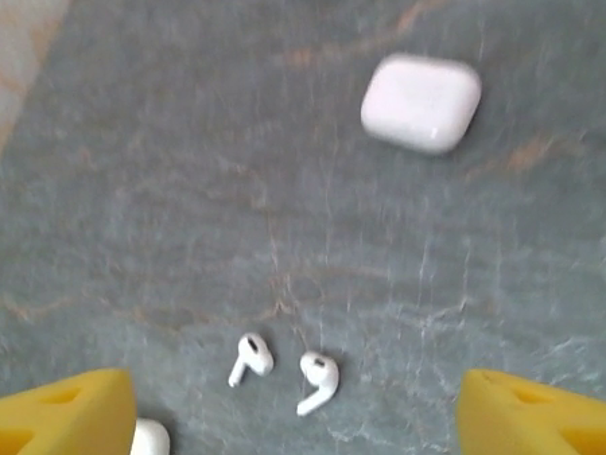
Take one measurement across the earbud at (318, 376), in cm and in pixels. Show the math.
Physical size: about 2.7 cm
Edges: (316, 408), (321, 355)
Size in pixels = sqrt((321 - 316)^2 + (408 - 355)^2) = 53 px
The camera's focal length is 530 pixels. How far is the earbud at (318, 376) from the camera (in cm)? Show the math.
Depth = focal length * physical size / size in pixels = 530 * 2.7 / 53 = 27.0 cm
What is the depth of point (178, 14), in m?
0.452
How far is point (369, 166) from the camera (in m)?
0.291
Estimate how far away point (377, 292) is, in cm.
26.5
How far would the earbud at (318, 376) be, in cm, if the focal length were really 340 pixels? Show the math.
Depth = focal length * physical size / size in pixels = 340 * 2.7 / 53 = 17.3 cm
